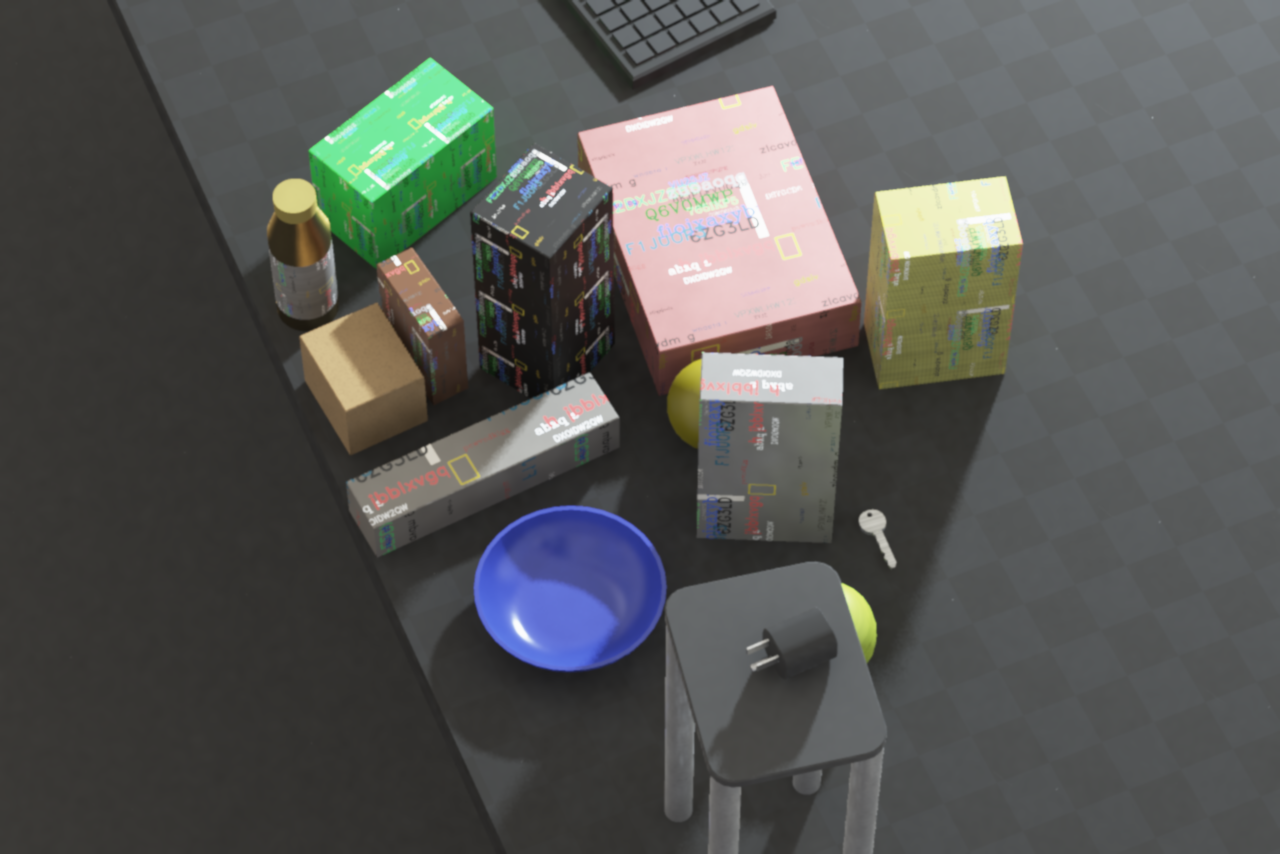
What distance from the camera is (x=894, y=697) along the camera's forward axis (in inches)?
104.07

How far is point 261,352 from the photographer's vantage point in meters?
3.57

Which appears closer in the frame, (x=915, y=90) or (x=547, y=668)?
(x=547, y=668)

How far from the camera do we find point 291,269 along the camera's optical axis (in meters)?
2.75

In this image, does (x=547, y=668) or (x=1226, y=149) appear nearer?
(x=547, y=668)

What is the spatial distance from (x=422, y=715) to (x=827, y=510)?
0.78 meters

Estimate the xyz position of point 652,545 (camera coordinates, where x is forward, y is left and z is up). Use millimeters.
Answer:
(2674, -9, -82)

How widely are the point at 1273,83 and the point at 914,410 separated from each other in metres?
0.41

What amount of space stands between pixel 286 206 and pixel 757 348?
1.149 ft

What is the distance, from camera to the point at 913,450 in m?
2.75

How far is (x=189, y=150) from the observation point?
2.90m

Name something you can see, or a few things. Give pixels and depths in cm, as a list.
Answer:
- box [404, 162]: 279.2 cm

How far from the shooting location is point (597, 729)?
2630 mm

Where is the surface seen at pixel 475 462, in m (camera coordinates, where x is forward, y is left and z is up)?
(2.703, 0.115, -0.025)

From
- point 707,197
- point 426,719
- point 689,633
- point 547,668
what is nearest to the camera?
point 689,633

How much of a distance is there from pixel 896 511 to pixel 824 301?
6.29 inches

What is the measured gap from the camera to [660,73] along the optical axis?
9.639 ft

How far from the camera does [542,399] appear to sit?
8.963 feet
